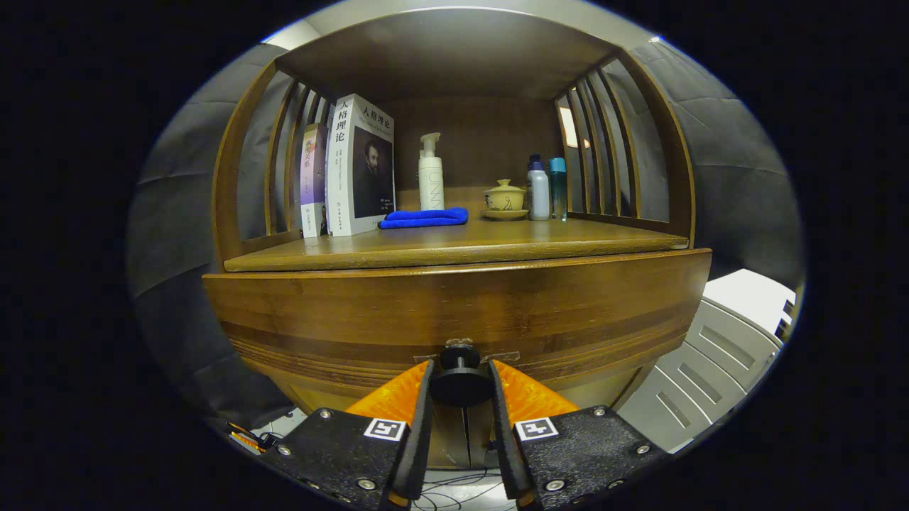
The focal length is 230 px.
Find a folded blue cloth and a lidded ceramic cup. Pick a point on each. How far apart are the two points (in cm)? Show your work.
Folded blue cloth: pixel (424, 218), depth ≈ 36.2 cm
Lidded ceramic cup: pixel (505, 196), depth ≈ 38.2 cm
Difference in the image plane ≈ 14.4 cm
Depth difference = 38.2 − 36.2 = 2.0 cm
Distance = √(difference in the image plane² + depth difference²) = √(14.4² + 2.0²) = 14.5 cm
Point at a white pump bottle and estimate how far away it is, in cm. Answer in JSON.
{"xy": [430, 174], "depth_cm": 38.1}
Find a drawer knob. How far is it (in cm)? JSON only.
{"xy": [460, 380], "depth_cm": 11.3}
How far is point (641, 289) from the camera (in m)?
0.15
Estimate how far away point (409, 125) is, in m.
0.44
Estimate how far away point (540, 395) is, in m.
0.09
